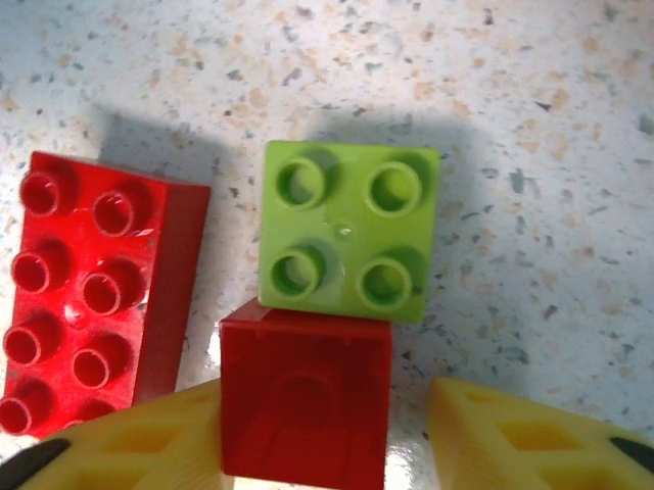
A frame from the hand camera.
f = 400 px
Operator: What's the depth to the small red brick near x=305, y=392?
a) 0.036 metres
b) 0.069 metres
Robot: b
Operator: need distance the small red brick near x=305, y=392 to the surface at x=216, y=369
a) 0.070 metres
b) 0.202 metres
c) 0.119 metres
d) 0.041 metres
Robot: d
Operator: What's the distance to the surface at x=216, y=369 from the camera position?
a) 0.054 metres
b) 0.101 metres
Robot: b
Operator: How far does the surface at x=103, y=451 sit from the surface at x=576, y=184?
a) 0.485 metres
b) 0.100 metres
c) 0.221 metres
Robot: b
